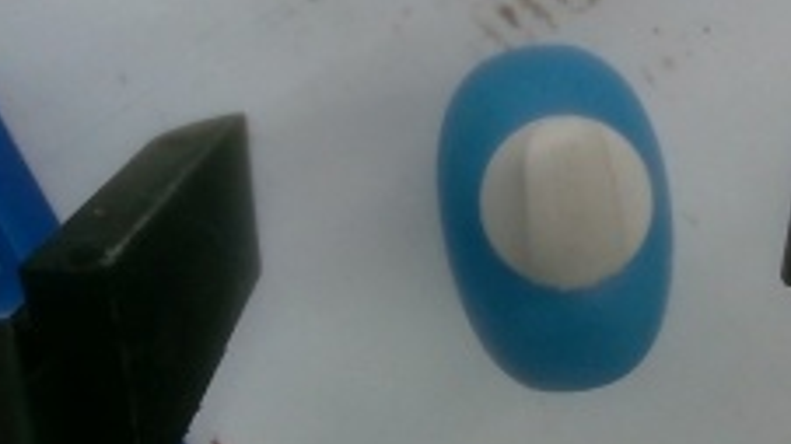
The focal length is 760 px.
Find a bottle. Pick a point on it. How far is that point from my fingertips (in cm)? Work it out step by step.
Where the fingertips would meet: at (513, 187), depth ≈ 11.4 cm
Bottle: at (558, 218), depth ≈ 13.5 cm
Ahead = object depth - fingertip depth = 13.5 - 11.4 = 2.1 cm
Right of the fingertips ≈ 1.0 cm
Down from the fingertips ≈ 0.7 cm
Straight-line distance = √(ahead² + right² + down²) = √(2.1² + 1.0² + 0.7²) = 2.4 cm
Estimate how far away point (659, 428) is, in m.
0.326
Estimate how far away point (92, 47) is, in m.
0.341
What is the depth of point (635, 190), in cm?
13.8
